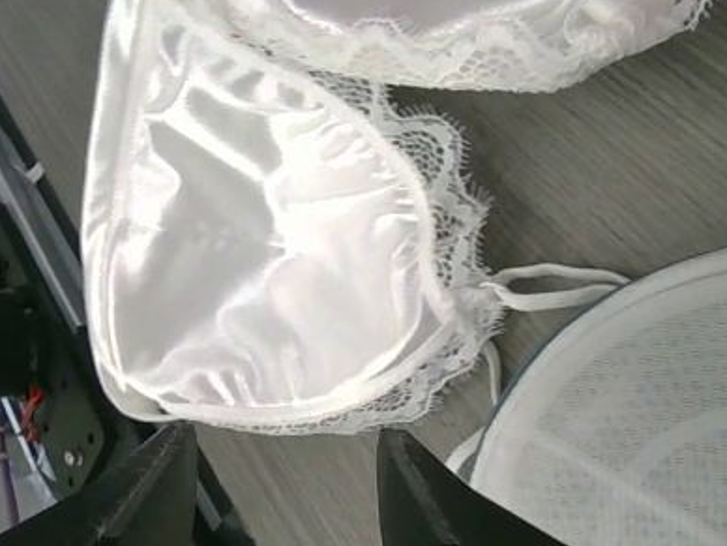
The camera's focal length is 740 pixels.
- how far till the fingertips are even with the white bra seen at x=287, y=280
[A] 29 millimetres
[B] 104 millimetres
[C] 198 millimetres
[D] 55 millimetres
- [B]
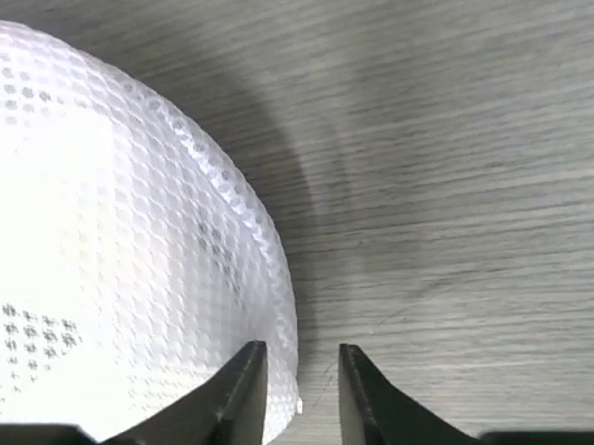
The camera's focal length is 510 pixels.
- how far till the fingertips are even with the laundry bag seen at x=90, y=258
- 12 millimetres
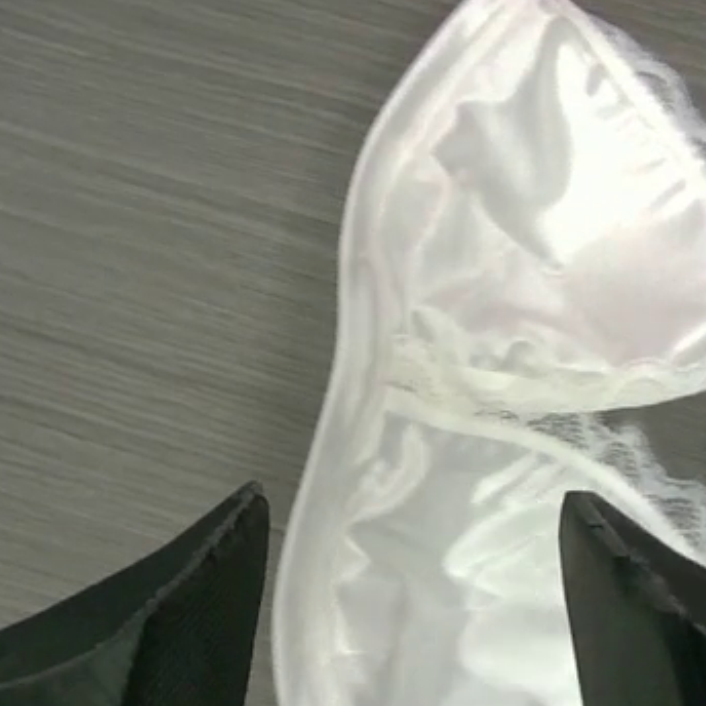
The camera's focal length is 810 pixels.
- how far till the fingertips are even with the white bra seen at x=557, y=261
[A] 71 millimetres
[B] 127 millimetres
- [B]
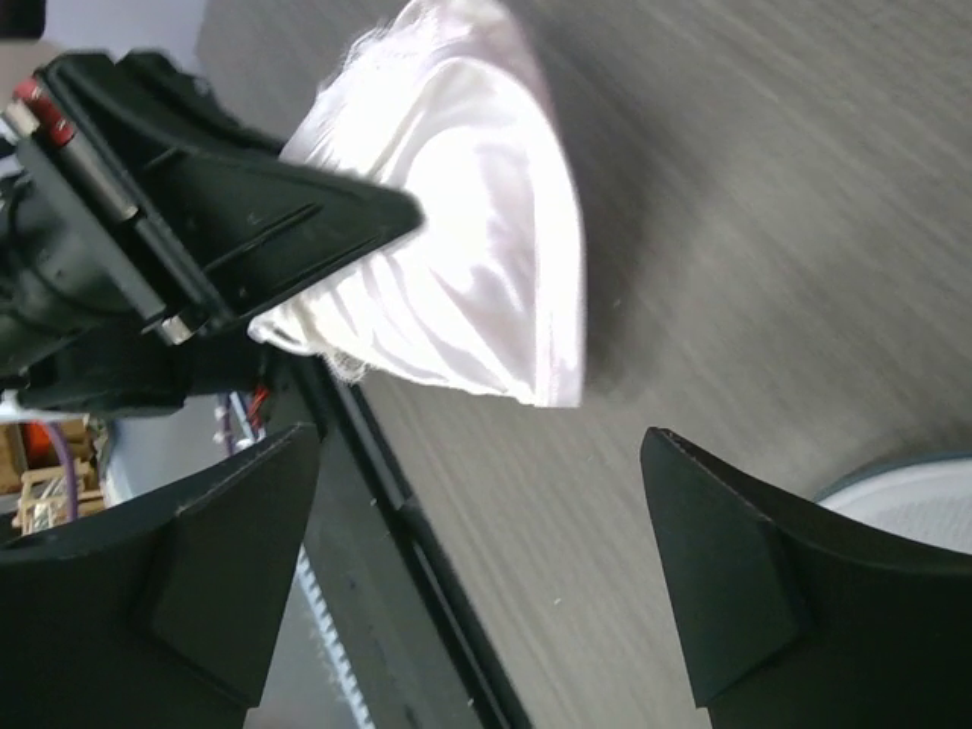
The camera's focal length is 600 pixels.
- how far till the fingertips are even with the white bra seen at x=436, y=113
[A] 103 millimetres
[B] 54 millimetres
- [A]
